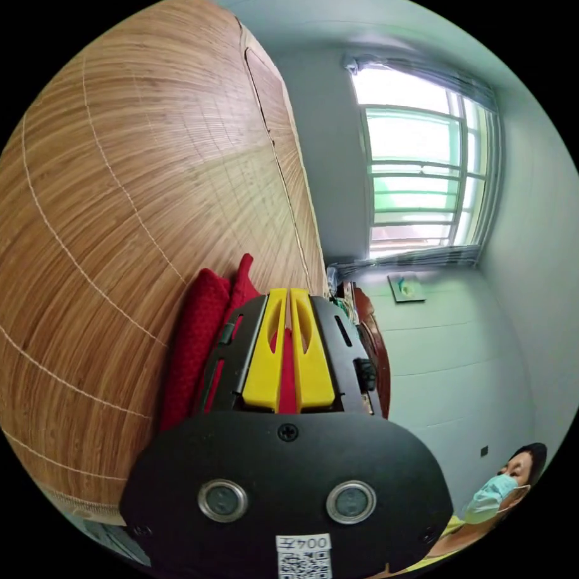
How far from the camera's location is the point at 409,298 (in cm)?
205.6

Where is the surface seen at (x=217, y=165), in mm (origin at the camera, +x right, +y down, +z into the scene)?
(-107, -187, 217)

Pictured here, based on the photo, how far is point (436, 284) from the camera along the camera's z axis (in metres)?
2.048

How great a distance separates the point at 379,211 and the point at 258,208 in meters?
2.277

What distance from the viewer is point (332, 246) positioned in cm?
244.0

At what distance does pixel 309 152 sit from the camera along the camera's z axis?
1.586 m

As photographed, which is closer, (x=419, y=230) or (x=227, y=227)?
(x=227, y=227)

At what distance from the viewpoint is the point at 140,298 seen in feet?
0.380

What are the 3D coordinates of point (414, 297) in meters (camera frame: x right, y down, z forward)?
(1.669, 0.097, 2.038)

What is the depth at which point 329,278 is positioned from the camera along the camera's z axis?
2.172 metres

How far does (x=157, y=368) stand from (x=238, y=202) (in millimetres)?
275

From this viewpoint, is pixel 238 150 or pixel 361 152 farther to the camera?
pixel 361 152

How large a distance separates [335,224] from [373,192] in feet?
2.100

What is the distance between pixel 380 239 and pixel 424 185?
1015 mm

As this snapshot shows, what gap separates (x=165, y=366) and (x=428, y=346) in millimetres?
2250

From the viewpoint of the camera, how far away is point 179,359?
0.445ft

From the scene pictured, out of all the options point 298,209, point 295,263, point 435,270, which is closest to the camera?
point 295,263

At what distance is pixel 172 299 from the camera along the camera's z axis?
15.2 centimetres

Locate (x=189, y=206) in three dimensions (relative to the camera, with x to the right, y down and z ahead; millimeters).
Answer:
(-114, -96, 173)

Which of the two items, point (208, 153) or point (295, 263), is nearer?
point (208, 153)

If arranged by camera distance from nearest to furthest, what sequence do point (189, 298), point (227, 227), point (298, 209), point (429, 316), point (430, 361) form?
point (189, 298), point (227, 227), point (298, 209), point (430, 361), point (429, 316)

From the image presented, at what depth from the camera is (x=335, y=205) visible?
201.3 cm

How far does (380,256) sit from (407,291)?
66.7cm
